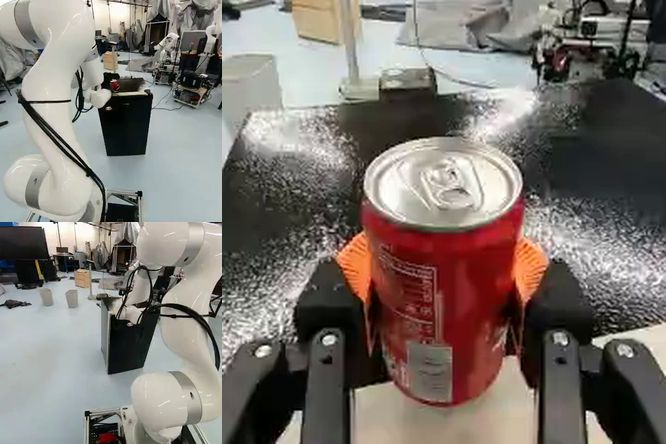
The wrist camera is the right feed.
Q1. Looking at the picture, what's the actual width of the red metal can seen at 443,299?
A1. I'd say 48 millimetres.

Q2. From end to end, how long is the red metal can seen at 443,299?
A2. It measures roughly 113 millimetres.

